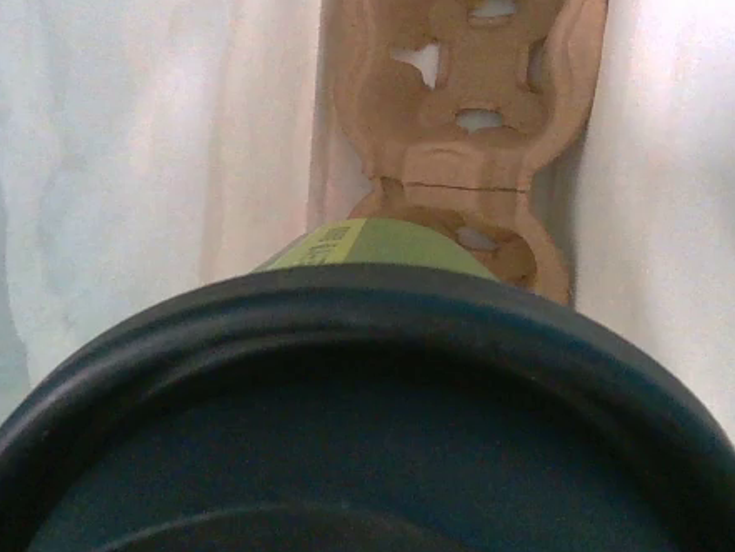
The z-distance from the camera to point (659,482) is 6.3 cm.
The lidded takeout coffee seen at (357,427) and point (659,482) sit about 3.1 cm from each other.
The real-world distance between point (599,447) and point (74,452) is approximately 5.2 cm.
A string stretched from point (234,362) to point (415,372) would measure 1.7 cm.
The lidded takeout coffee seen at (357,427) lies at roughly 5.5 cm from the camera.
